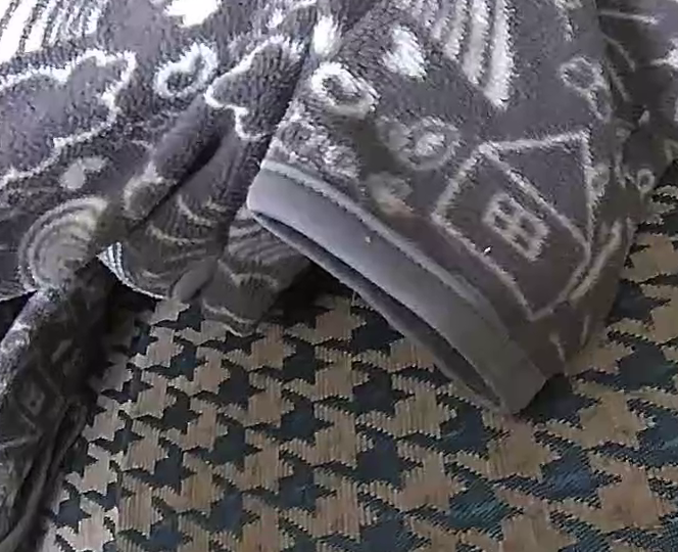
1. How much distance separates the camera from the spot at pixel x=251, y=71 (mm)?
It's roughly 172 mm from the lens.
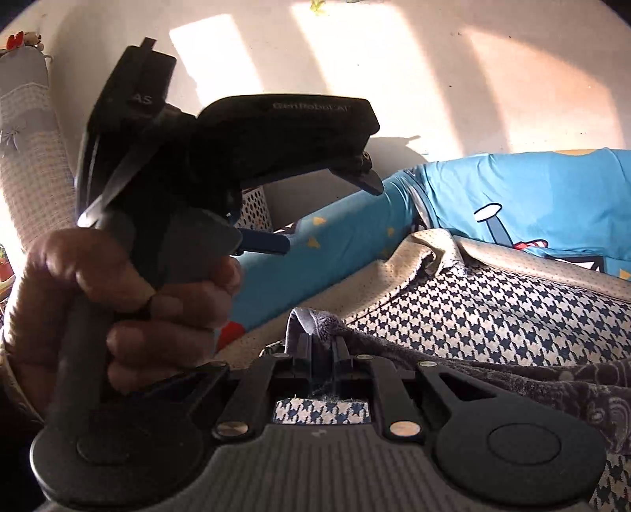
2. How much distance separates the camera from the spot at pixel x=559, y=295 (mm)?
It's roughly 293 mm from the lens.
